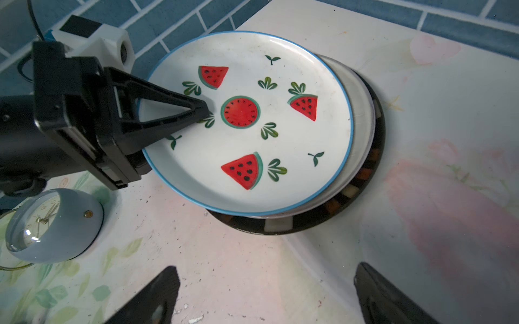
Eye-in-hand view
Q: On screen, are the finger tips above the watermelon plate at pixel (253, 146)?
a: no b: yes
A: a
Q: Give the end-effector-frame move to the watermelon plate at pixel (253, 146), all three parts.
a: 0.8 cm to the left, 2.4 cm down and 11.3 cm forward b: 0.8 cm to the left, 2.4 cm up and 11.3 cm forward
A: b
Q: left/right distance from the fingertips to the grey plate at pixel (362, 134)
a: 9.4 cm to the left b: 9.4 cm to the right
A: b
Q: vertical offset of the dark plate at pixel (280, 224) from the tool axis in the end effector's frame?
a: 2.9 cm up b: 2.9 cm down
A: b
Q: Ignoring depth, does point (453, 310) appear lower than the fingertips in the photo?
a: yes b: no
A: a
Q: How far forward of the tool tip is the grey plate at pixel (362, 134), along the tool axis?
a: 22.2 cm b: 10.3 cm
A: b
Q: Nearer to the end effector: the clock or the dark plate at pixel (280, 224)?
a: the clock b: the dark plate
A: b
